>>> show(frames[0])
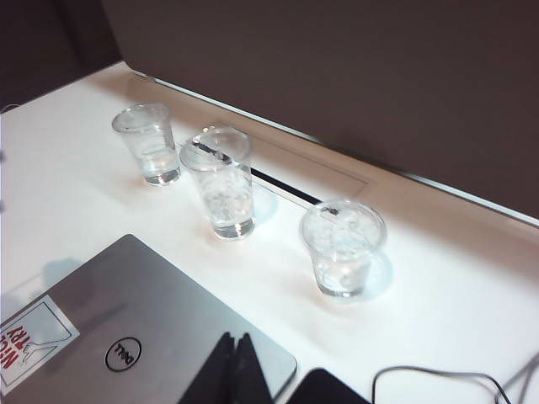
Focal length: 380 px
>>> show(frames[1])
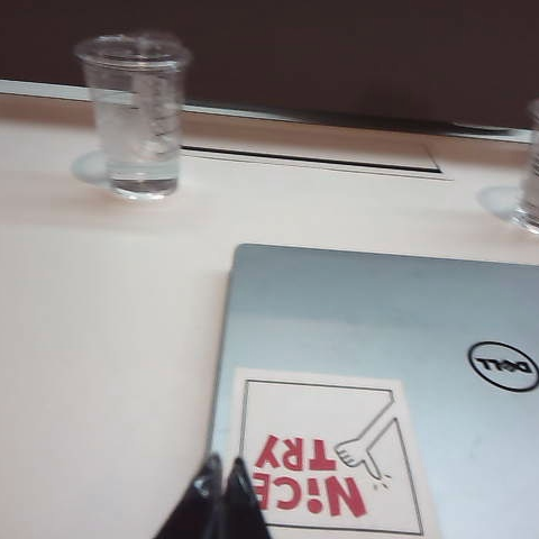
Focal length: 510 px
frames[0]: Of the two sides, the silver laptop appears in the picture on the left.
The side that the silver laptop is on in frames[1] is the right.
